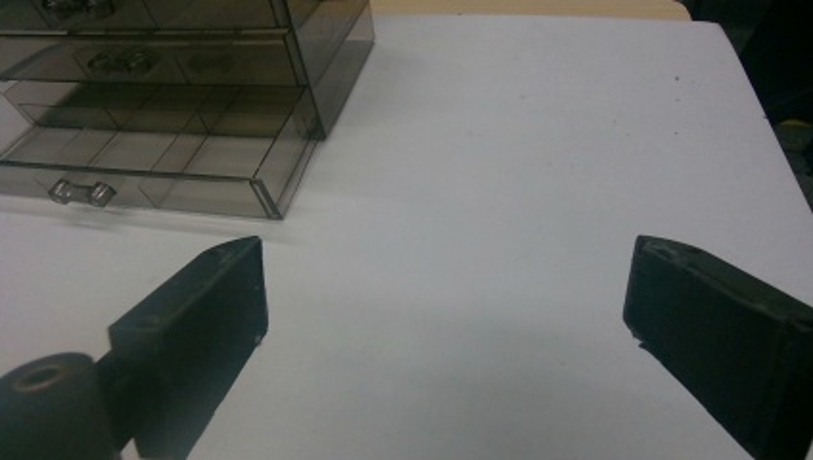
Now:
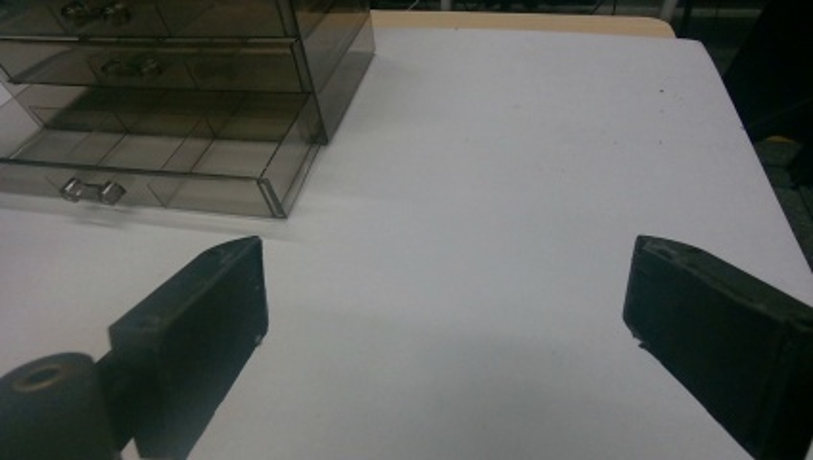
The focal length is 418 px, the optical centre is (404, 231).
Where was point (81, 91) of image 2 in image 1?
[72, 86]
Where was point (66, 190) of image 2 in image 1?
[54, 192]
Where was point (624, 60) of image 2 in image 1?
[636, 45]
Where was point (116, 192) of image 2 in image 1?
[106, 194]
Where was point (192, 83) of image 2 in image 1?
[183, 77]
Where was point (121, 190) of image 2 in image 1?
[111, 192]
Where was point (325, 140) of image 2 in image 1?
[322, 135]
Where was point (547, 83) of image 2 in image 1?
[555, 71]
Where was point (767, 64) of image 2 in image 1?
[785, 44]
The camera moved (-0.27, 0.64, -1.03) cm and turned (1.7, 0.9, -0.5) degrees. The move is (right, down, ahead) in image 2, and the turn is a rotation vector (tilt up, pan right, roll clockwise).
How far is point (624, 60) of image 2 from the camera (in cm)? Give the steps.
In image 1: (636, 45)
Lens distortion: small
With the camera's turn undone = (636, 45) rotated by (-1.7, -0.9, 0.5) degrees = (626, 63)
Shift in y = 63 - 60 = 3 px, too small to triangulate
Depth: about 32.7 cm
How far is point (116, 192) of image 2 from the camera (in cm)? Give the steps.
In image 1: (106, 194)
Lens distortion: small
With the camera's turn undone = (106, 194) rotated by (-1.7, -0.9, 0.5) degrees = (97, 203)
Shift in x = 97 - 116 = -19 px
Pixels from centre = 97 - 404 = -307 px
Depth = (focal length * move right - pixels from centre * move ahead) / shift = (418 * (-0.27) - (-307) * (-1.03)) / (-19) = (-112.86 - 316.21) / (-19) = -429.07 / (-19) = 22.6 cm
